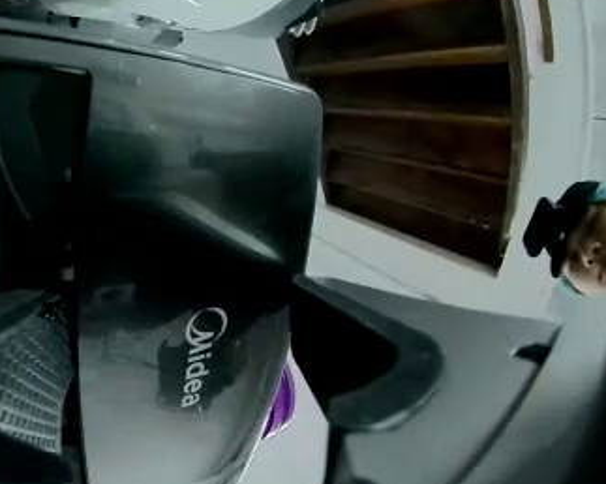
**Question:** Range to the spot at (92, 92), in m? Leave out the unit.
**Answer:** 0.05

**Question:** I'd like the distance from the camera to the spot at (449, 126). Report lengths in m. Leave out the unit.
**Answer:** 1.33

**Question:** Which sits further from the lens, the spot at (379, 4) or the spot at (355, 113)?
**Answer:** spot at (355, 113)

**Question:** Find the distance between the spot at (353, 205) and the camera. Report lengths in m. Leave out the unit.
**Answer:** 2.15

**Question:** Who's farther from the camera here, the spot at (166, 0) or the spot at (385, 184)?
**Answer:** spot at (385, 184)

**Question:** The spot at (449, 126) is how far from the spot at (379, 4), in m? Leave out the unit.
**Answer:** 0.65

